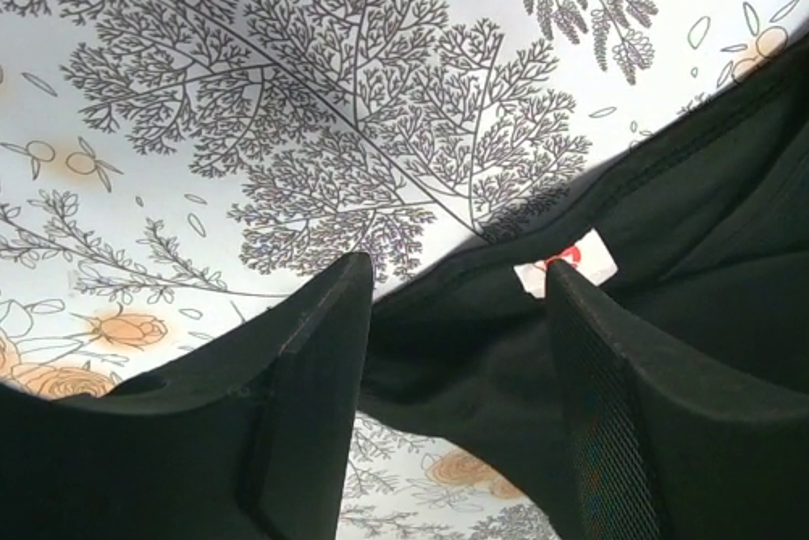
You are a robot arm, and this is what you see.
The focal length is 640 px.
how far to the white label at (585, 251) from the fingertips
Roughly is fine.
About 0.07 m.

